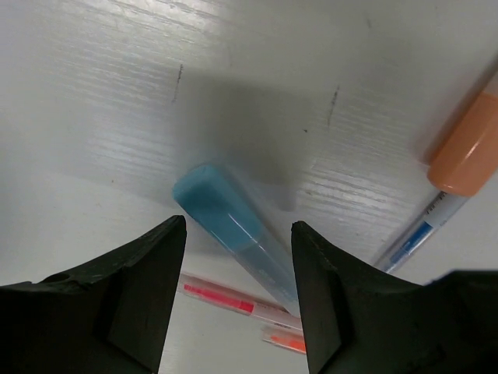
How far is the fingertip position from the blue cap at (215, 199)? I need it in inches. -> 0.8 in
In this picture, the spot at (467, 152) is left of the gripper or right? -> Right
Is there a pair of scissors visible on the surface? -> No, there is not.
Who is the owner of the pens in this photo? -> The photo does not show who owns them, so I cannot tell.
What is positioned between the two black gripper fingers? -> A clear-bodied object with a blue end lies between the gripper fingers.
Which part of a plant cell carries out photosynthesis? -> The chloroplast.
